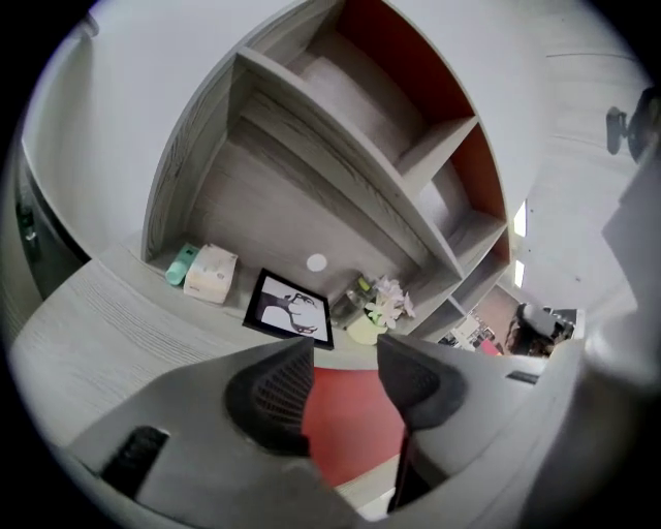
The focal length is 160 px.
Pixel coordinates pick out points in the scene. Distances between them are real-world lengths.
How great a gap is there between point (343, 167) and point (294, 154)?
3.69 inches

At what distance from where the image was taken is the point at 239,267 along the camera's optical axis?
319 mm

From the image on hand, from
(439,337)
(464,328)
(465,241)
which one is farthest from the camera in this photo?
(464,328)

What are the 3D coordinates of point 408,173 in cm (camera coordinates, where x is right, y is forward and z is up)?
(12.3, 23.4, 15.2)

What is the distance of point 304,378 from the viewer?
8.1 cm

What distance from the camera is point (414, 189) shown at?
20.2cm

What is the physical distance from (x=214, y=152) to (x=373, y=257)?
419 mm

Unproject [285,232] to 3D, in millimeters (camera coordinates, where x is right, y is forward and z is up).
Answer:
(-109, 319, 60)

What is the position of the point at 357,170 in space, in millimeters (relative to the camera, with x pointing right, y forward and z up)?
(39, 266, 169)

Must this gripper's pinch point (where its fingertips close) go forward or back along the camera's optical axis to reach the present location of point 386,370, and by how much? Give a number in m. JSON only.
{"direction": "back", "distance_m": 0.024}

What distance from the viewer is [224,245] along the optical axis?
295 mm

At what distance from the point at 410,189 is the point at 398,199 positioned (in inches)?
1.88

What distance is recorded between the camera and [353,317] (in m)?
0.400

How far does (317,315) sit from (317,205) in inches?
9.85

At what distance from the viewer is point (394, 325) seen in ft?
1.117

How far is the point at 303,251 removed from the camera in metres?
0.352

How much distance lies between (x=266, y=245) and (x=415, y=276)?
0.436 m

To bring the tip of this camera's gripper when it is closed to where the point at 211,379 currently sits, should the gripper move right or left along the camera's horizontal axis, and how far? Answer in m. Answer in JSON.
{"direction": "left", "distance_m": 0.052}

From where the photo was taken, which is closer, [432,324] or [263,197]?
[263,197]

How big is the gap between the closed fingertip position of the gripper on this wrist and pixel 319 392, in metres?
0.195

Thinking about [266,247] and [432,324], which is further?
[432,324]

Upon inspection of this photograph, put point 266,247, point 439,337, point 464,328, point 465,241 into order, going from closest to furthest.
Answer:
point 266,247, point 465,241, point 439,337, point 464,328

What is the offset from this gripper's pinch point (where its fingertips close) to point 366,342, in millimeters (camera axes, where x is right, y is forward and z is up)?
(73, 289, -172)

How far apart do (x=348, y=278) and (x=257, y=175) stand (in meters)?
0.322

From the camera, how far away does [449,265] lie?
1.116ft

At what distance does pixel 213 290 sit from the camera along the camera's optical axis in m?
0.211
